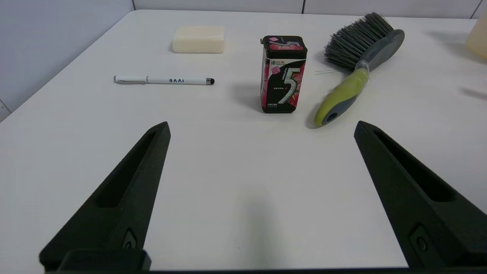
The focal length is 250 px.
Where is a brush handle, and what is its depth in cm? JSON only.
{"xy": [339, 101], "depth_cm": 27.5}
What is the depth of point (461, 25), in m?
0.559
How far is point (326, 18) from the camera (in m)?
0.568
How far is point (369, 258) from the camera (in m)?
0.172
